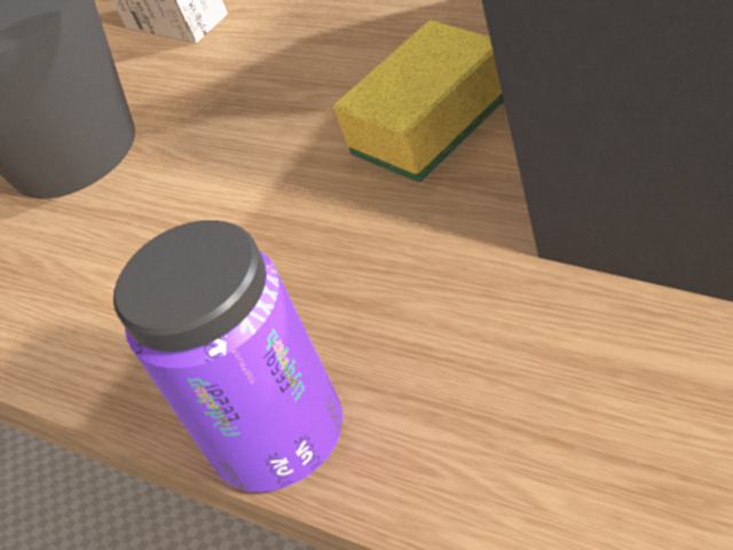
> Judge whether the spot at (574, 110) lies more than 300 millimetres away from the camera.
Yes
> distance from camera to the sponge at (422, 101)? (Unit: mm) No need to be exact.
Around 611 millimetres.
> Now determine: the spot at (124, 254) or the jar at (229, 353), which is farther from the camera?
The spot at (124, 254) is further away.
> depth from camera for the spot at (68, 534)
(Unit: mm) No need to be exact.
Roughly 1378 millimetres.
